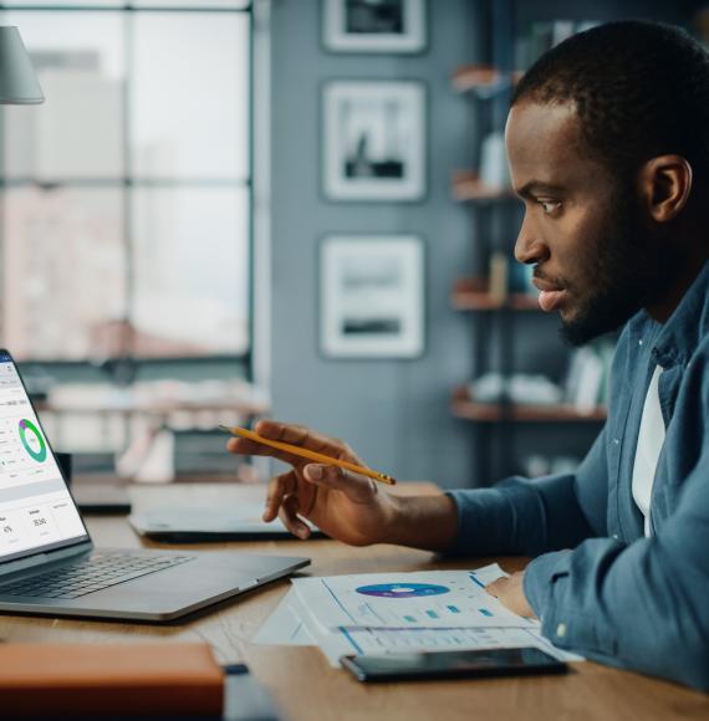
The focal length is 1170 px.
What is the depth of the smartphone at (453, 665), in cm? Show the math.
Edges: (345, 669), (559, 659)
Actual span parallel to the image plane ~ 17.4 cm
Span in pixels = sqrt((559 - 345)**2 + (669 - 659)**2) = 214 px
Depth = focal length * actual span / span in pixels = 1170 * 17.4 / 214 = 95.1 cm
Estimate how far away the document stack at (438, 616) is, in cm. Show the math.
Edges: (257, 632), (539, 624)
Actual span parallel to the image plane ~ 26.8 cm
Span in pixels = sqrt((539 - 257)**2 + (632 - 624)**2) = 282 px
Depth = focal length * actual span / span in pixels = 1170 * 26.8 / 282 = 111.2 cm
